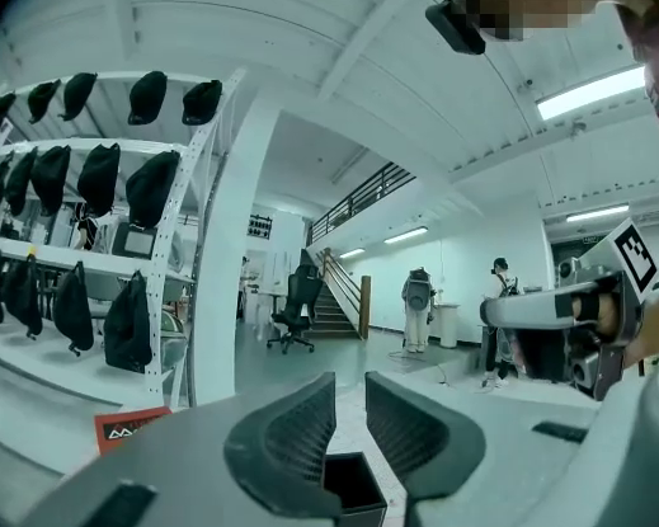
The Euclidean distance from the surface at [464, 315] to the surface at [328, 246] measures three hundred seventy-three centimetres.
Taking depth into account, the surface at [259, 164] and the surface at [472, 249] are three hundred fifty-nine centimetres apart.
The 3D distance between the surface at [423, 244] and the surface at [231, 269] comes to three hundred ninety-seven centimetres.
